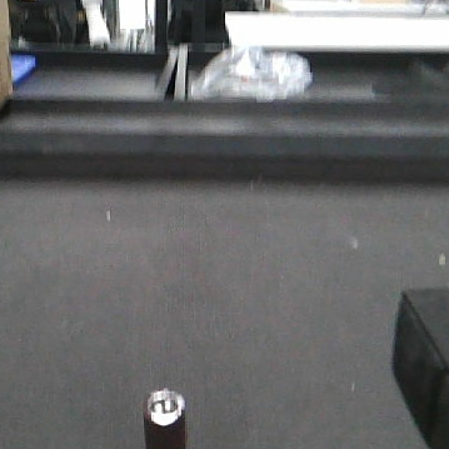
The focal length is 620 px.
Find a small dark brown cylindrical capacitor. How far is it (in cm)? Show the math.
Position in the image: (164, 408)
Endpoints: (144, 425), (185, 425)
Span in the image = 185 − 144 = 41 px
Real span ≈ 2.9 cm
Distance from the camera = focal length × real span / span in the image = 620 × 2.9 / 41 = 43.9 cm
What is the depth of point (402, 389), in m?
0.111
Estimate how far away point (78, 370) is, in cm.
53.6
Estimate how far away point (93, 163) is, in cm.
88.3
